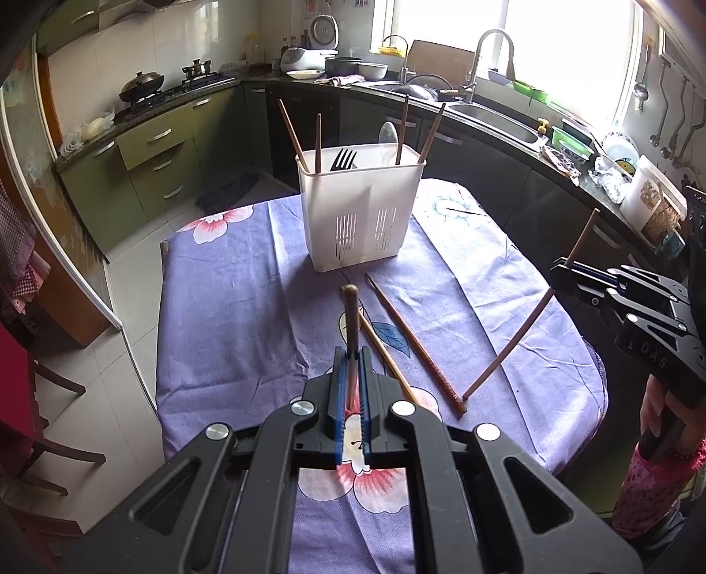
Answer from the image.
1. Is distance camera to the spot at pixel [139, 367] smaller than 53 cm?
No
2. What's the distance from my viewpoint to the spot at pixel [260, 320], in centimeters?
33.0 cm
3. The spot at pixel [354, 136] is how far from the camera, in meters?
1.052 m
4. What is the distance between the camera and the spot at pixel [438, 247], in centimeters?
43.1 cm
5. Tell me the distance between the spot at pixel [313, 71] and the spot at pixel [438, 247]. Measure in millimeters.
1281 mm
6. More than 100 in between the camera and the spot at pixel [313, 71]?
No
